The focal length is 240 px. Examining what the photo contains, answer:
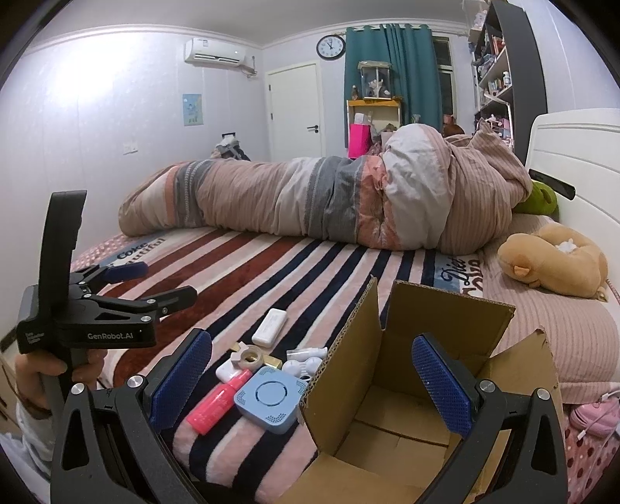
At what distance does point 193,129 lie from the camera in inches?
86.54

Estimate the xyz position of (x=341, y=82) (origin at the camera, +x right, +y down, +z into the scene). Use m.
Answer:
(0.416, -2.367, 2.429)

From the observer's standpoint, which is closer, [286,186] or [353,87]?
[286,186]

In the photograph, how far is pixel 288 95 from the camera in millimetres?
2824

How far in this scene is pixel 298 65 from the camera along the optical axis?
2504mm

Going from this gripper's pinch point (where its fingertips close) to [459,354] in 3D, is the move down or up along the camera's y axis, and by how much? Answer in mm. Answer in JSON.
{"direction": "down", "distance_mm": 62}

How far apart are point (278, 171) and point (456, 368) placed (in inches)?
28.75

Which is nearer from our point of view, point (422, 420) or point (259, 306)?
point (422, 420)

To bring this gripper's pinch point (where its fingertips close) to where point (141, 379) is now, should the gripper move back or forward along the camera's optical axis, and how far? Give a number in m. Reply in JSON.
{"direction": "back", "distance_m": 0.063}

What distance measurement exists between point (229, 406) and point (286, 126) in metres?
3.62

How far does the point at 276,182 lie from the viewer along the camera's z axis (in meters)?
0.69

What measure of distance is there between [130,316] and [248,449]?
0.709ft

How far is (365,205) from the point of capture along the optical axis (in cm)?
62.2

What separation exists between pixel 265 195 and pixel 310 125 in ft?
9.32

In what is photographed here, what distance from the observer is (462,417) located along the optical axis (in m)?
0.06

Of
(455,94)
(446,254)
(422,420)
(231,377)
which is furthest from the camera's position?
(455,94)

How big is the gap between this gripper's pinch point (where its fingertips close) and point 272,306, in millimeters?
355

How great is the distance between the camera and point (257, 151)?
10.501 ft

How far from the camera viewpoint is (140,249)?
2.429 ft

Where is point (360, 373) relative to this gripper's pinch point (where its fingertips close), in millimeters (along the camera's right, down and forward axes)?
(51, 76, 96)

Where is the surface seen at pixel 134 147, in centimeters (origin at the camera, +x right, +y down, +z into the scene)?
(-171.8, -114.0, 165.0)

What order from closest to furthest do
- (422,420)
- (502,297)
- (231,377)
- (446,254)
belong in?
(422,420), (231,377), (502,297), (446,254)

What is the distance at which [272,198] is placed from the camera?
695mm

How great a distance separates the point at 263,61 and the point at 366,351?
4.09 metres

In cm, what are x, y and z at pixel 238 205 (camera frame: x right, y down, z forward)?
(-22.8, -18.9, 72.8)

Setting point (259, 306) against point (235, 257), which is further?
point (235, 257)
